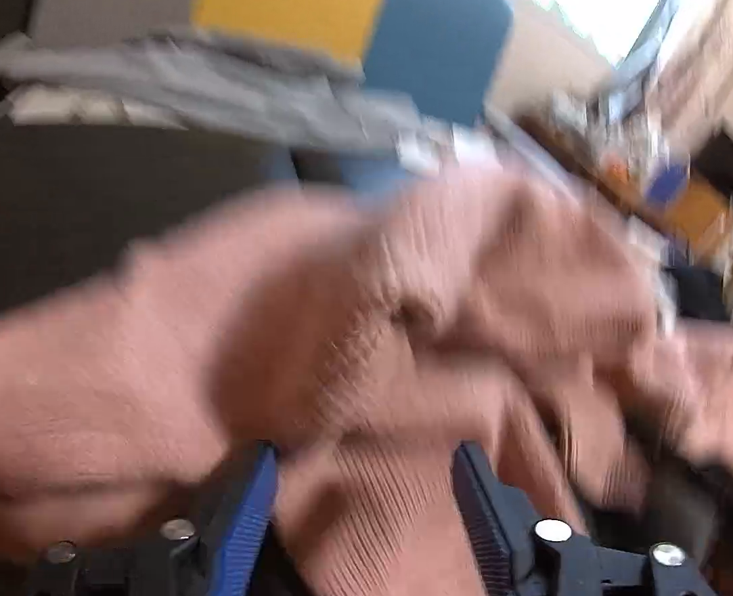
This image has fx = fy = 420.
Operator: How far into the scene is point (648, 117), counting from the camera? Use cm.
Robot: Point (648, 117) sits about 124.8 cm away.
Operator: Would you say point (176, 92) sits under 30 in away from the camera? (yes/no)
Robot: yes
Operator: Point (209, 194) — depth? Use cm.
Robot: Estimated at 28.2 cm.
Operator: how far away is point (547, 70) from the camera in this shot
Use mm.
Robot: 1229 mm from the camera.
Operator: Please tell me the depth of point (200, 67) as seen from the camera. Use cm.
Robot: The camera is 58.9 cm from point (200, 67).
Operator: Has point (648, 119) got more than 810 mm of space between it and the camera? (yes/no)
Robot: yes
